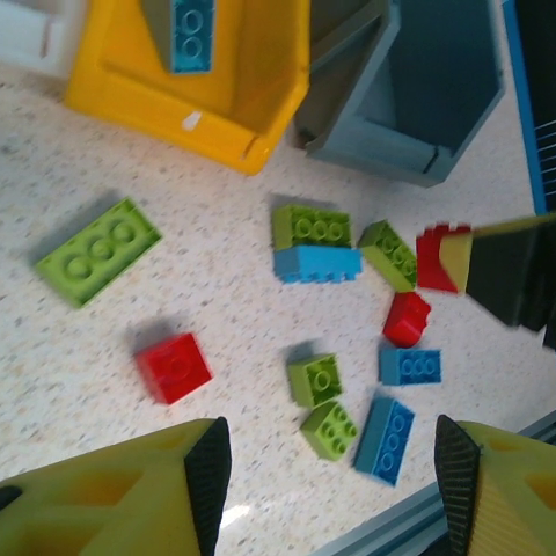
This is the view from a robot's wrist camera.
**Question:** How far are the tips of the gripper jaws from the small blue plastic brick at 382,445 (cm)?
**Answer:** 29.3 cm.

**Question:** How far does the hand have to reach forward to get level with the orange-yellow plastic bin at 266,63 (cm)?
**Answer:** 26.7 cm.

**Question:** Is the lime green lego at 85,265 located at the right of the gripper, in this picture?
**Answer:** No.

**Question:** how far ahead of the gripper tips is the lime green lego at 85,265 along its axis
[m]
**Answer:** 0.151 m.

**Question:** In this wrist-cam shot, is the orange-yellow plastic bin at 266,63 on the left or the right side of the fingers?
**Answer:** Left.

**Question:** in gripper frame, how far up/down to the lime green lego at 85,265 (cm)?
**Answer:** 3.3 cm down.

